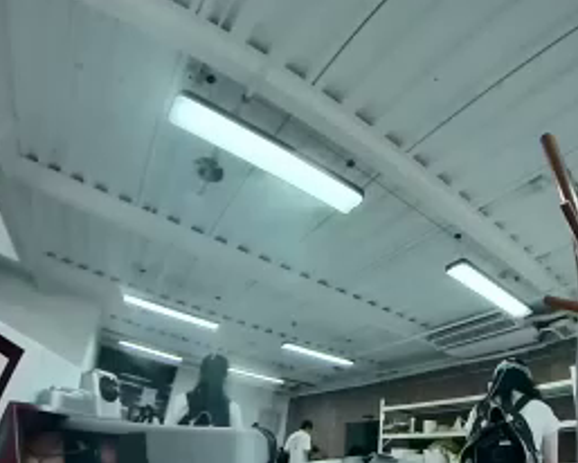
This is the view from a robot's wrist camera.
[request] Depth ordering question: point (167, 277) in front of point (84, 138) relative to the camera?
[reply] no
[request] Compute the depth of point (129, 212) in camera coordinates.
[reply] 10 feet
[request] How far does point (147, 250) lie from the point of view of this shot?
[reply] 12 feet
[request] please estimate depth for point (331, 428)
[reply] 14 feet
[request] Which is at less depth: point (428, 389) or point (280, 142)?
[reply] point (280, 142)
[request] Compute the norm of the vector from point (331, 428) to point (147, 250).
[reply] 11 feet
